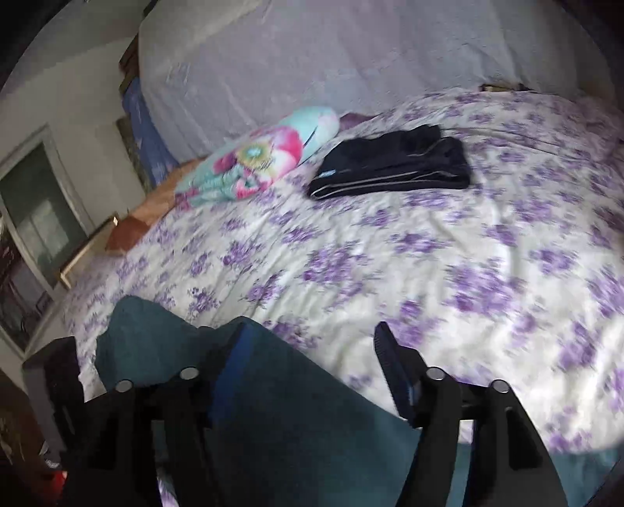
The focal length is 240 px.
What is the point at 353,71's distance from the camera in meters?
0.547

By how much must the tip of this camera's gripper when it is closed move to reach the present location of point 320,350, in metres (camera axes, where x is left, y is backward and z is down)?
(-0.004, -0.053, 0.032)

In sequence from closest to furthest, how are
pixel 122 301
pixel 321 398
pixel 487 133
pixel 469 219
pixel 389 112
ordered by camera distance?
pixel 321 398
pixel 469 219
pixel 122 301
pixel 487 133
pixel 389 112

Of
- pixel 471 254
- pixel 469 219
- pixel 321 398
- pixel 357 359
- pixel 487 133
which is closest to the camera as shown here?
pixel 321 398

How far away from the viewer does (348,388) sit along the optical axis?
138 mm

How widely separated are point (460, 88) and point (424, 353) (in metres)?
0.655

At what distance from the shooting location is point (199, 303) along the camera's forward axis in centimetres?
29.1

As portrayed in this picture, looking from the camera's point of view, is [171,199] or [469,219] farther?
[171,199]

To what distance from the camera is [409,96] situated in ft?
1.698

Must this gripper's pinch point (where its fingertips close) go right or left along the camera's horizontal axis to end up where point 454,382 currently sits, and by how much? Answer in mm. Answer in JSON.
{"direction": "right", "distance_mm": 47}

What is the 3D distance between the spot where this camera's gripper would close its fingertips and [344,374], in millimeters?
54

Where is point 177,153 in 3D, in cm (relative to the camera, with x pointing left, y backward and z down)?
(71.4, -101.0, -58.4)

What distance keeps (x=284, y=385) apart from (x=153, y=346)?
0.192 meters

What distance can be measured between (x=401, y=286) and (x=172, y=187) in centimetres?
88.6

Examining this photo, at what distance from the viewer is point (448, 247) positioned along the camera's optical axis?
21.2 centimetres

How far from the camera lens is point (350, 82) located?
58.1 cm

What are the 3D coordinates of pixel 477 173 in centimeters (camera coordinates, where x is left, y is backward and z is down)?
(-26.9, -30.4, -15.0)

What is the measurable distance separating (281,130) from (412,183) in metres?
0.385

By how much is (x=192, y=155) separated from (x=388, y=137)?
100.7 centimetres

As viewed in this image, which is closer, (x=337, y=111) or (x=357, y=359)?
(x=357, y=359)

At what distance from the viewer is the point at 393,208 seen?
30.1cm

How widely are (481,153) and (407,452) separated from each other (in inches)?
19.39

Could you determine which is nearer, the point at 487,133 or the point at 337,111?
the point at 487,133

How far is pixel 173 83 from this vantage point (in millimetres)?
702

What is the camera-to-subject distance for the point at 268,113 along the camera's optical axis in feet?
2.496

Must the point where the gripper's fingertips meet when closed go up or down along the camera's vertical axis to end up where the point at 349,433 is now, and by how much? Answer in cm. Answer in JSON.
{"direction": "down", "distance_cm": 5.9}

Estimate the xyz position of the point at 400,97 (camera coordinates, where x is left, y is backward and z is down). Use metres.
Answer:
(-0.252, -0.540, -0.488)
